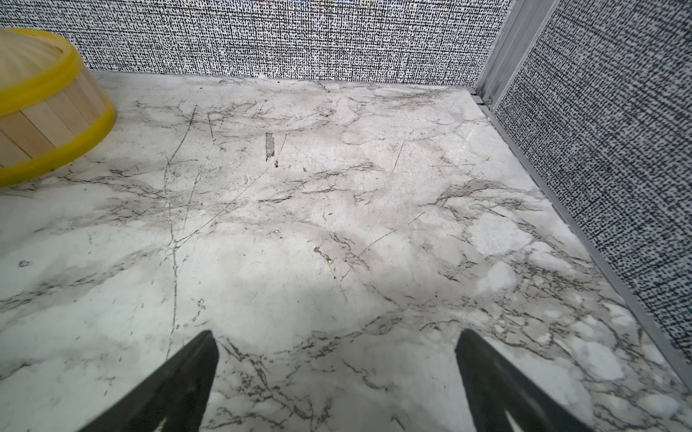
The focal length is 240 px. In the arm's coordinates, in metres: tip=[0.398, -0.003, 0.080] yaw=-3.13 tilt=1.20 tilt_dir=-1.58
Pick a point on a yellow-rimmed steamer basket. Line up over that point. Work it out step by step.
Yellow-rimmed steamer basket: pixel (56, 108)
Spot straight below the gripper: (331, 379)
Gap right in the picture ≈ -0.256 m
Gap up in the picture ≈ 0.181 m
Picture right, in the arm's axes = (cos(yaw), sin(yaw)) = (cos(-3.13), sin(-3.13)) = (-1.000, -0.012)
Picture up, in the arm's axes = (-sin(yaw), cos(yaw)) = (0.012, -1.000)
Move = gap right × picture right + gap up × picture up = -0.256 × (-1.000, -0.012) + 0.181 × (0.012, -1.000) = (0.258, -0.178) m
New position = tip + move = (0.398, -0.003) + (0.258, -0.178) = (0.656, -0.181) m
Distance to move = √(0.258² + (-0.178)²) = 0.313 m
Lined up already (within 0.02 m)? 0.313 ≥ 0.02, so no
